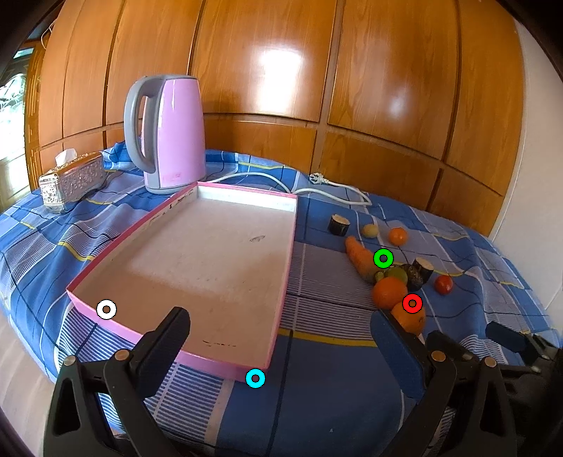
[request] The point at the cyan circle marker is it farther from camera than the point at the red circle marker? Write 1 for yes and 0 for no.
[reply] 0
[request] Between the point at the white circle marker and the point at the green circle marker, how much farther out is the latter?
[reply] 15.8 cm, approximately.
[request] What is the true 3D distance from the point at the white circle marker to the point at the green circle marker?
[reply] Somewhere around 35.7 cm.
